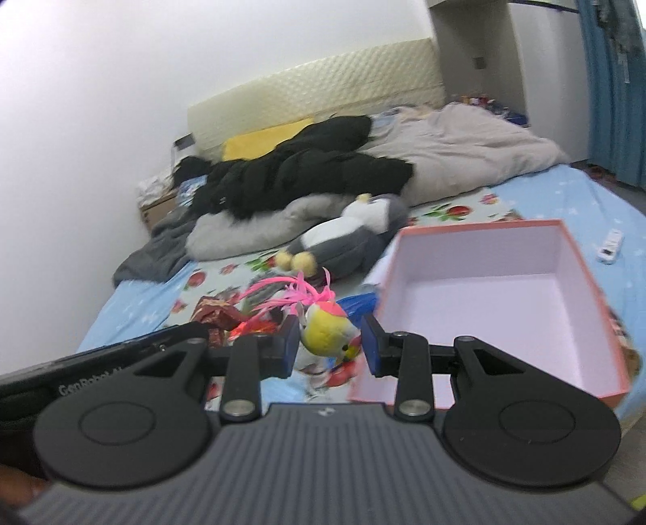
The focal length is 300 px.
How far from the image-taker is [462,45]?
161.2cm

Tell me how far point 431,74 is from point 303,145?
54.97 inches

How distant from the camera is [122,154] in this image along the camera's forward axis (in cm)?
159.8

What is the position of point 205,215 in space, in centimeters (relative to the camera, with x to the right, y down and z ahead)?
(-46.2, -13.4, 106.5)

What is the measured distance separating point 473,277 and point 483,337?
5.72 inches

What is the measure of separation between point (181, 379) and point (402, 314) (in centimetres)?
47.2

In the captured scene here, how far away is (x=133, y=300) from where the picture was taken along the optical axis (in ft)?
2.705

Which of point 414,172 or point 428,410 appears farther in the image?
point 414,172

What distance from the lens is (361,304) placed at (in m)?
0.502

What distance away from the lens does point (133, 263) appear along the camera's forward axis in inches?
38.16

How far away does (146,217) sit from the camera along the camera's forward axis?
1.822m

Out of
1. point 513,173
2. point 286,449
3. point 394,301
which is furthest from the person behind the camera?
point 513,173

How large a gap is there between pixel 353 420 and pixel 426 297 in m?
0.504

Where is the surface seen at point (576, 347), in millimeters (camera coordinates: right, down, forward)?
(370, 144, 313)

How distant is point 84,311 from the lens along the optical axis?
1207mm

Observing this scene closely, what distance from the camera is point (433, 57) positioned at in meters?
1.666

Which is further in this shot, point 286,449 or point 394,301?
point 394,301

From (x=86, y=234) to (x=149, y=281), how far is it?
0.884m

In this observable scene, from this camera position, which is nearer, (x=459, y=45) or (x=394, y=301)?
(x=394, y=301)

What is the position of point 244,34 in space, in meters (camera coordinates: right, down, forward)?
(-0.584, -1.512, 1.628)

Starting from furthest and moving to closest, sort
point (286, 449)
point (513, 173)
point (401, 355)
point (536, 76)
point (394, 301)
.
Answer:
point (536, 76) > point (513, 173) > point (394, 301) > point (401, 355) > point (286, 449)

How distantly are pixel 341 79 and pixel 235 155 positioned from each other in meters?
0.864

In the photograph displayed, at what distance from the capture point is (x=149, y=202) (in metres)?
1.797
